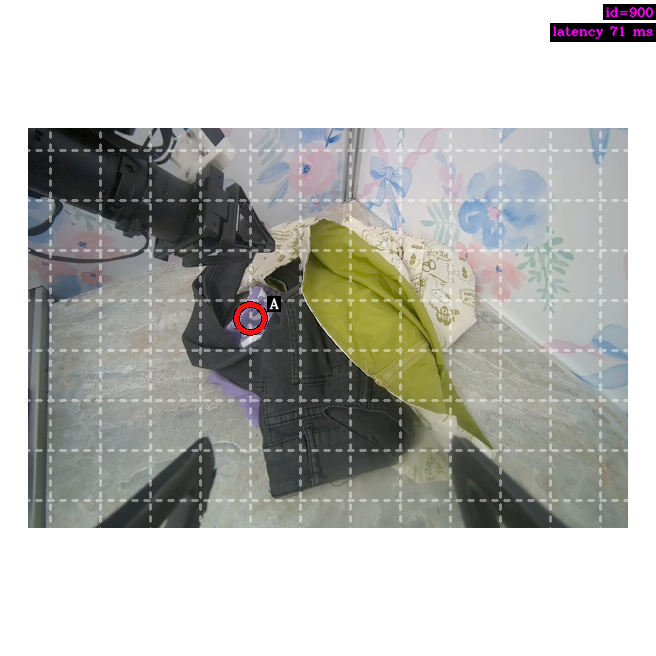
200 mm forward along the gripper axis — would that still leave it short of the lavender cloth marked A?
Yes.
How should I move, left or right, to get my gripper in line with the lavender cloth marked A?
left
